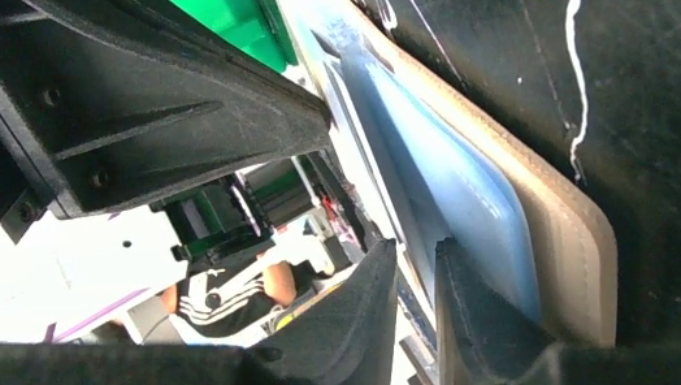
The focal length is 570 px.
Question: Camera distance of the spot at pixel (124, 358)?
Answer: 0.036 metres

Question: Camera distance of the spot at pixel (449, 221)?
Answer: 0.123 metres

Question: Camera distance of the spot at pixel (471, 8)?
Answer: 0.076 metres

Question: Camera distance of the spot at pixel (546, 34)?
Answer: 0.061 metres

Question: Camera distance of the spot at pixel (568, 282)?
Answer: 0.082 metres

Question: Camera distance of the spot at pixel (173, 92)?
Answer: 0.176 metres

